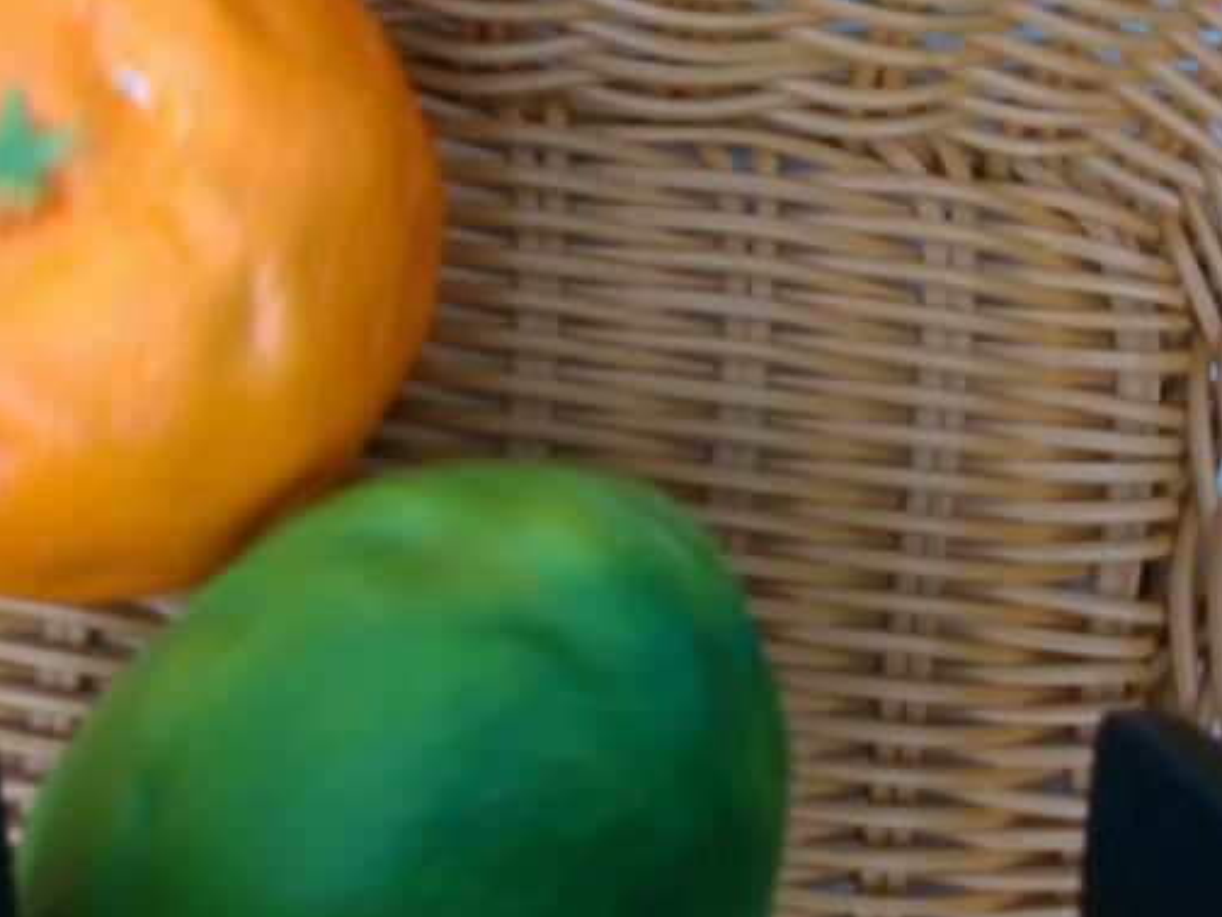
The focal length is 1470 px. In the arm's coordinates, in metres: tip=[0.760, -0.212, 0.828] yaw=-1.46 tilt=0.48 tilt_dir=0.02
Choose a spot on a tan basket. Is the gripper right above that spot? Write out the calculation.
Tan basket: pixel (912, 447)
Spot straight below the gripper: (476, 692)
Offset right in the picture ≈ 0.060 m
Offset up in the picture ≈ 0.033 m
Picture right, in the arm's axes = (cos(yaw), sin(yaw)) = (cos(-1.46), sin(-1.46)) = (0.111, -0.994)
Picture up, in the arm's axes = (-sin(yaw), cos(yaw)) = (0.994, 0.111)
Move = offset right * picture right + offset up * picture up = 0.060 * (0.111, -0.994) + 0.033 * (0.994, 0.111) = (0.039, -0.056) m
New position = tip + move = (0.760, -0.212) + (0.039, -0.056) = (0.799, -0.268) m
Length of the move = sqrt(0.039^2 + (-0.056)^2) = 0.068 m
Lined up (within 0.02 m)? 0.068 >= 0.02, so no
